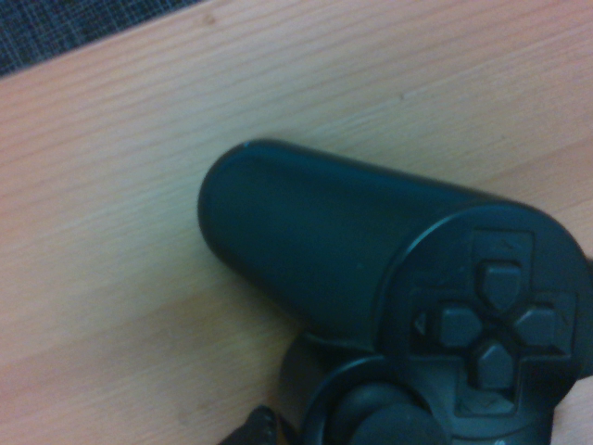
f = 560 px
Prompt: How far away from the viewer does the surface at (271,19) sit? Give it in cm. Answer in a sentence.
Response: The distance from the camera to the surface at (271,19) comes out to 14.0 cm.

